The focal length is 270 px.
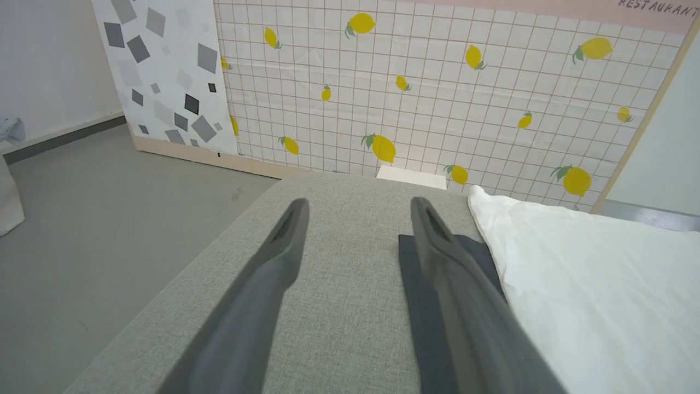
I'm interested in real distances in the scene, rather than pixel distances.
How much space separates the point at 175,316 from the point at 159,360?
3.7 centimetres

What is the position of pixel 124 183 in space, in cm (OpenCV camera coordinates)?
(-87.1, -1.2, 102.3)

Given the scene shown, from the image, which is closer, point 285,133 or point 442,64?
point 442,64

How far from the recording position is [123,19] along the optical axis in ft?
2.932

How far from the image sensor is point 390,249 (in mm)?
272

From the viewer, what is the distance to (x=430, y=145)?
2.765 ft

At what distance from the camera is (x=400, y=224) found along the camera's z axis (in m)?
0.312

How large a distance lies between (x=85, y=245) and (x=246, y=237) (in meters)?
0.808

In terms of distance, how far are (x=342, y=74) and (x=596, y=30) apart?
2.102 feet

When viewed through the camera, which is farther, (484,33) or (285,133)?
(285,133)

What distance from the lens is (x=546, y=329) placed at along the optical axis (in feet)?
0.634

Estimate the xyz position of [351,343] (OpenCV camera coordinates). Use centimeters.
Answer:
(0.3, 11.2, 19.0)

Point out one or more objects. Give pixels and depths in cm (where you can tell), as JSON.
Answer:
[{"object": "lemon-patterned tiled wall", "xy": [437, 82], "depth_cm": 74.9}, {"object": "white box", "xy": [410, 176]}]

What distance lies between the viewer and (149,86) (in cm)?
100.9

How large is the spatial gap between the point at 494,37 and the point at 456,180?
0.413 metres

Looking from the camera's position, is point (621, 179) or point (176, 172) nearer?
point (621, 179)

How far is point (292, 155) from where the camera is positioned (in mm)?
997

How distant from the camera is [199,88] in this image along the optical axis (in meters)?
0.958
